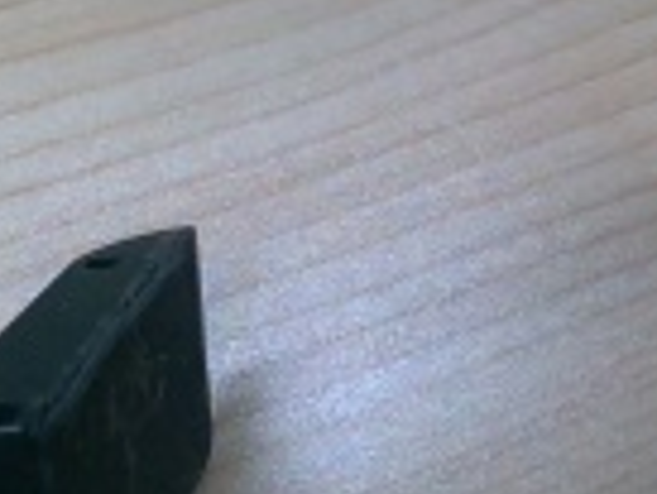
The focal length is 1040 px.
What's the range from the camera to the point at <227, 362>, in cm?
The depth is 11.1 centimeters.
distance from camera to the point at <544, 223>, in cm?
Close to 11.6 centimeters.
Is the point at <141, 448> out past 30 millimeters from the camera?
yes
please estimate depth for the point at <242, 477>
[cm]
10.5 centimeters.
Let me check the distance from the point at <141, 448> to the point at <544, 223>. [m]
I'd say 0.056 meters.
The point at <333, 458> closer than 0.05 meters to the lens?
no
